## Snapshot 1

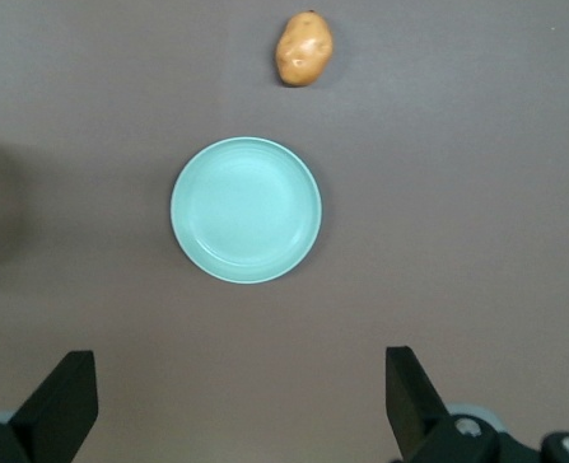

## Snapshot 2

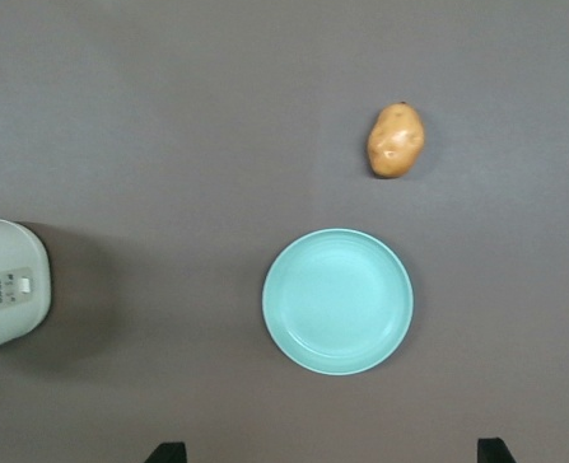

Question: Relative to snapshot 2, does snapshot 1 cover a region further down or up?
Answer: down

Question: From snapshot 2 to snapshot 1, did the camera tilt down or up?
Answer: down

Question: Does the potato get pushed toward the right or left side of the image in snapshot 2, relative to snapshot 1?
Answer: right

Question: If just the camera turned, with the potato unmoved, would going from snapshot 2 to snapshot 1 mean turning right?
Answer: yes

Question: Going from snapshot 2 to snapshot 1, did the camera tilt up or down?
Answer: down

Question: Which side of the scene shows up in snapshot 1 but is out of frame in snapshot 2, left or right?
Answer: right

